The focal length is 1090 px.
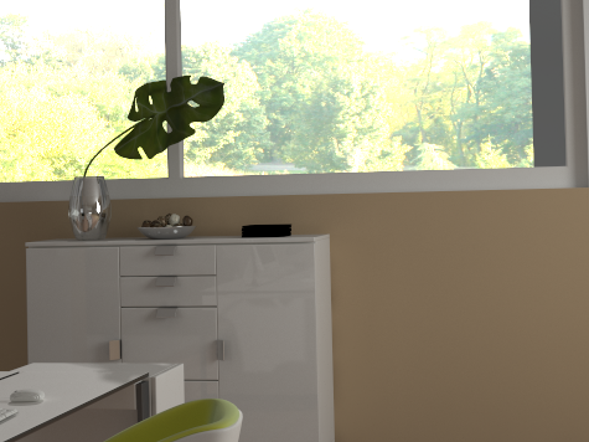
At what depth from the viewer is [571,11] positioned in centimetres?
549

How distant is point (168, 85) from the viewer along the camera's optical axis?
19.7 ft

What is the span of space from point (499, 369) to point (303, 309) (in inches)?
41.7

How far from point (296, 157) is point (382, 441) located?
1552 mm

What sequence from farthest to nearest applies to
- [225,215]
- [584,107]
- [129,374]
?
1. [225,215]
2. [584,107]
3. [129,374]

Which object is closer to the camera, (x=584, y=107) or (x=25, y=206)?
(x=584, y=107)

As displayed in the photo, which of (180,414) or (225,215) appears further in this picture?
(225,215)

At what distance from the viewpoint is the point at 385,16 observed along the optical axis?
18.8 feet

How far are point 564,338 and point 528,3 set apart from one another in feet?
5.66

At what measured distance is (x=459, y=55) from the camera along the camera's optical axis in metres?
5.65

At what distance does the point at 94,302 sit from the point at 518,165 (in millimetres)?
2281

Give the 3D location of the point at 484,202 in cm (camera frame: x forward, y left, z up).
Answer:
(553, -97, 9)

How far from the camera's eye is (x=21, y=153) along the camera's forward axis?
622 centimetres

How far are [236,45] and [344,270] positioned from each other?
4.45 ft

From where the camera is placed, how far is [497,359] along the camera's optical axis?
5.55m

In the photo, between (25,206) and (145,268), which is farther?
(25,206)

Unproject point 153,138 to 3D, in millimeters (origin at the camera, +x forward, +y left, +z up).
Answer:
(5699, 733, 431)

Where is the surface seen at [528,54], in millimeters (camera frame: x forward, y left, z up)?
(5562, -1213, 863)

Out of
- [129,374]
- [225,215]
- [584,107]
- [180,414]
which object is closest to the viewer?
[180,414]

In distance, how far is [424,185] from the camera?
5690mm

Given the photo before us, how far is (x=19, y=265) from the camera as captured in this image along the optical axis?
6.13 m

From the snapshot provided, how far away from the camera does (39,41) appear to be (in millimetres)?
6177

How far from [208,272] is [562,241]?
1.78 meters
